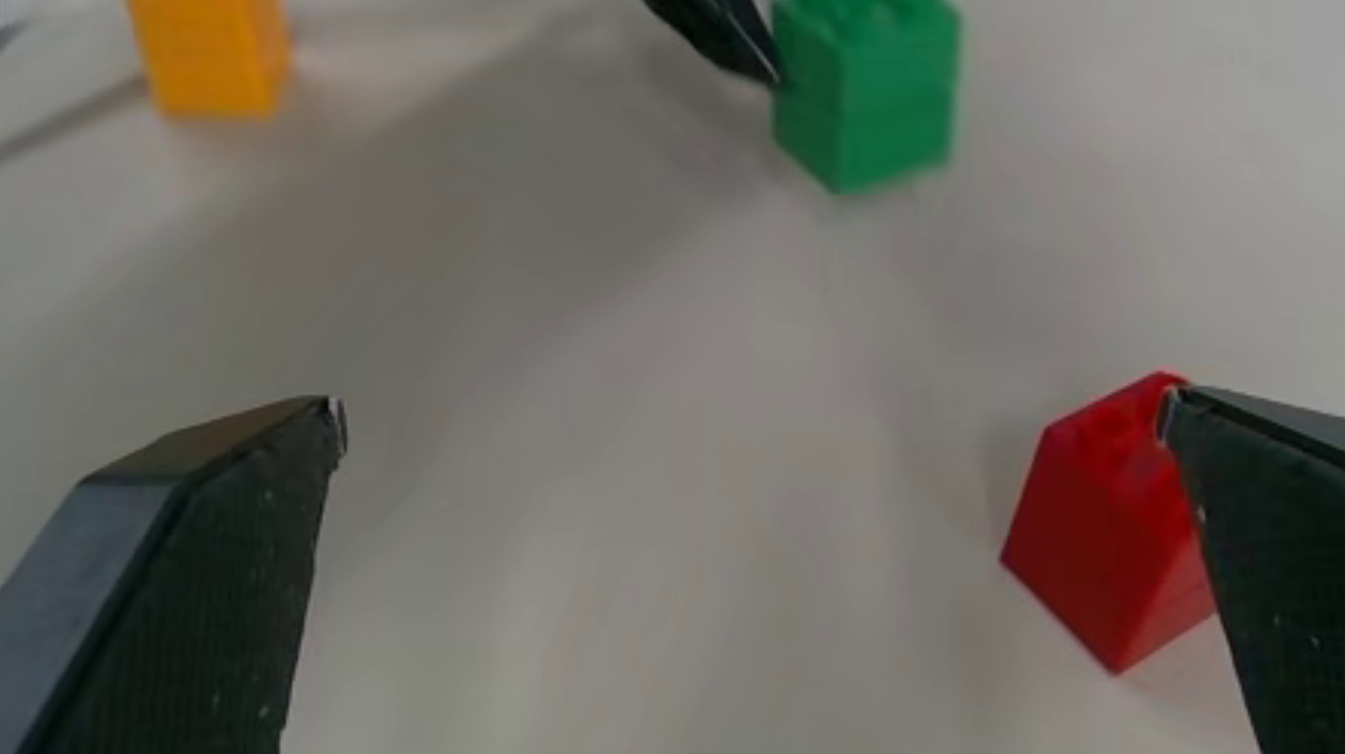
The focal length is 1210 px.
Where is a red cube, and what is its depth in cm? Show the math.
Position in the image: (1100, 545)
Edge pixels: (1084, 409), (1120, 671)
Size in the image = sqrt((1120 - 1084)**2 + (671 - 409)**2) = 264 px
True size ~ 4.6 cm
Depth = focal length * true size / size in the image = 1210 * 4.6 / 264 = 21.1 cm
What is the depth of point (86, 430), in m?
0.248
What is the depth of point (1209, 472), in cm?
9.5
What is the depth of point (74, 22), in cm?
37.1
